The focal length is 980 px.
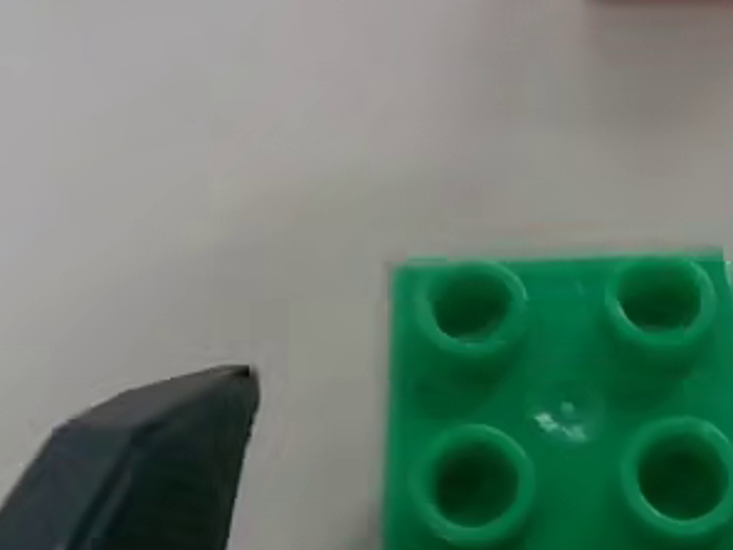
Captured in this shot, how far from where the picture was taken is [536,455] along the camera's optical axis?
8.3 cm

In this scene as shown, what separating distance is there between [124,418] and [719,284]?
53 millimetres

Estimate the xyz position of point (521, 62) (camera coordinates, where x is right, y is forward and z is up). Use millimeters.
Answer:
(25, 156, 34)

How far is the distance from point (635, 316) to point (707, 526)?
2.3cm

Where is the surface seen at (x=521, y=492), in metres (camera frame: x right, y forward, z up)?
(0.013, 0.078, -0.018)

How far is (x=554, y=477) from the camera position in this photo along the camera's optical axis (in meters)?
0.082

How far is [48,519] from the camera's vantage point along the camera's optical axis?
0.068 m

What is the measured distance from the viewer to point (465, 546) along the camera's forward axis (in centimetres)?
7.8

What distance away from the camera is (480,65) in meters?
0.157

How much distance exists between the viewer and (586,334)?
0.089m

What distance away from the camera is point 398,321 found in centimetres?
9.2

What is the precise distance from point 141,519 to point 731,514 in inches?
1.80

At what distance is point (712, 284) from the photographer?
8.5 cm

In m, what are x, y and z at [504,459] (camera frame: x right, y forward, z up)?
(0.012, 0.080, -0.016)

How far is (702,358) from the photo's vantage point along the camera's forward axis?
86 millimetres
